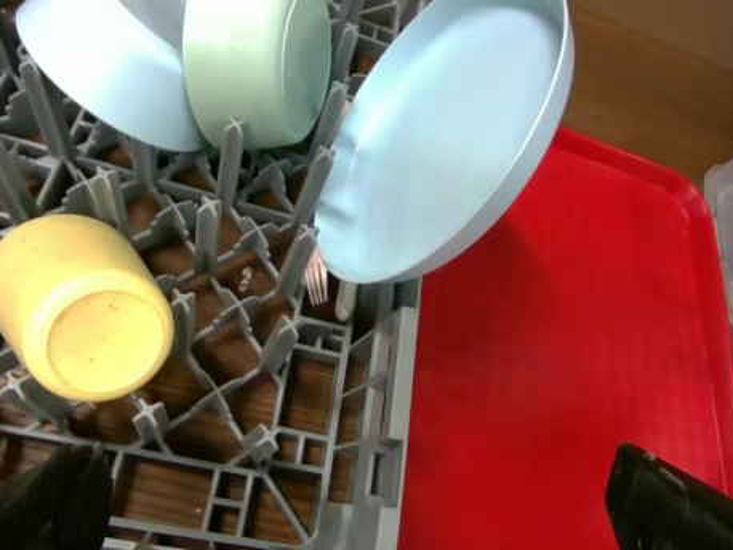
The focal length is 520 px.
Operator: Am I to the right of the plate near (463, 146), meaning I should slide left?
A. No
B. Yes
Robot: A
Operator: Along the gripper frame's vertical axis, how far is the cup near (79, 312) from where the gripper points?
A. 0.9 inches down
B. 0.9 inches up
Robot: A
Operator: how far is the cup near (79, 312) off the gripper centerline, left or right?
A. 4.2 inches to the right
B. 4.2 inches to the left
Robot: B
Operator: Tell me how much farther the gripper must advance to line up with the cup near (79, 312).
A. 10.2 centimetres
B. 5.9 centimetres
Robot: A
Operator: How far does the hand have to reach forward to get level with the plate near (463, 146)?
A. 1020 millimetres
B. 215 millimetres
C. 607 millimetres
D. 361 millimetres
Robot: B
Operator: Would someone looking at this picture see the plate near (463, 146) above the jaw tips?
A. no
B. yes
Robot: B
